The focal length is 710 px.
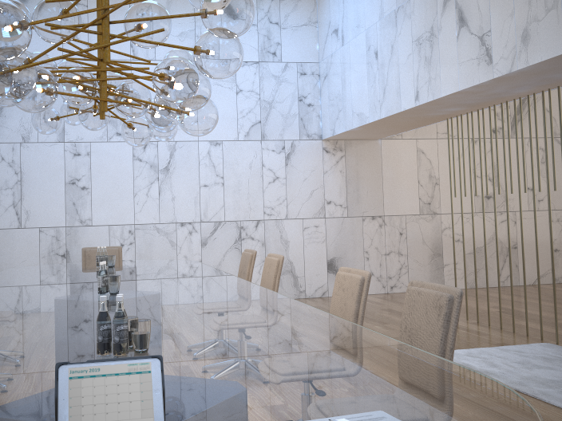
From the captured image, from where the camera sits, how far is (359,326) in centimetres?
309

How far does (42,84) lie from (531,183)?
1003 centimetres

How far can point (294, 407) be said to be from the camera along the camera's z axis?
5.99 ft

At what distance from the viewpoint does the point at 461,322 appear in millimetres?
8434

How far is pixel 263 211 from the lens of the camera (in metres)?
11.1

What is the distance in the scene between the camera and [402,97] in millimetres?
8376

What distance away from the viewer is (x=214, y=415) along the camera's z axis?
5.80 ft

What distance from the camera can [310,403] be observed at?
186cm

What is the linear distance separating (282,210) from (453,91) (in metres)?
4.47

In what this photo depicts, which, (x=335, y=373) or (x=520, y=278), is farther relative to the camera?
(x=520, y=278)

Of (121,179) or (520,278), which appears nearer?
(121,179)

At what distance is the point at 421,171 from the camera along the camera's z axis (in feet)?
38.6

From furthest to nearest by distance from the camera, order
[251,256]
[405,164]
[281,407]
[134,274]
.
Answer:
[405,164] > [251,256] > [134,274] > [281,407]

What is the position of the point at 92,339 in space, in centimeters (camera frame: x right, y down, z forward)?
(-78, 53, 293)

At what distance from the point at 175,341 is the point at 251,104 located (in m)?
8.51

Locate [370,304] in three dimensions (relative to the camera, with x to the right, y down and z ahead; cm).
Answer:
(128, 134, 1031)

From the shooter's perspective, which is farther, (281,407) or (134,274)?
(134,274)

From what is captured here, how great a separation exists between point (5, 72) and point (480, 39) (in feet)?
15.4

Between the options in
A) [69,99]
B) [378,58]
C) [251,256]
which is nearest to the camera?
[69,99]

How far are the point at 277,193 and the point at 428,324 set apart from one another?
8057mm

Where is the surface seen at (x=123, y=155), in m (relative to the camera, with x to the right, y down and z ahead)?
(-2.37, -0.82, 10.53)

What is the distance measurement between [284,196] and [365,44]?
9.36 feet

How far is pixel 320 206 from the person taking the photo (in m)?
11.3
